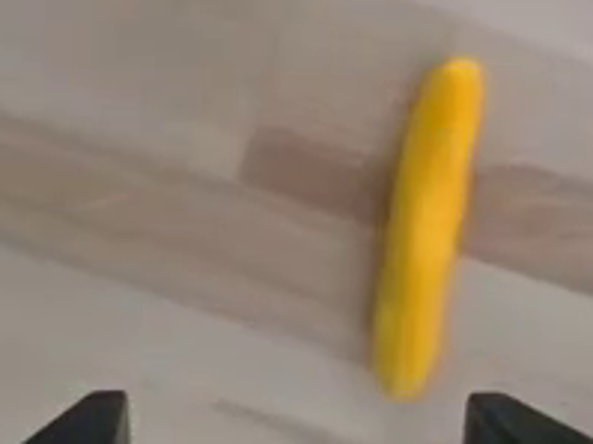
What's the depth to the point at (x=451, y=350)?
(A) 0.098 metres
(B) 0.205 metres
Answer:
B
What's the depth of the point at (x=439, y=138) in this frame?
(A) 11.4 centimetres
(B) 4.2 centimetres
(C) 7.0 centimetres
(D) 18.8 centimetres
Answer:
D
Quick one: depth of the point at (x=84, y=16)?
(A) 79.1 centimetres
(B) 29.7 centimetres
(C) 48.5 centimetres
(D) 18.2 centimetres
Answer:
D
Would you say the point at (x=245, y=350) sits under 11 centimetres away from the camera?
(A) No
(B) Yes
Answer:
A
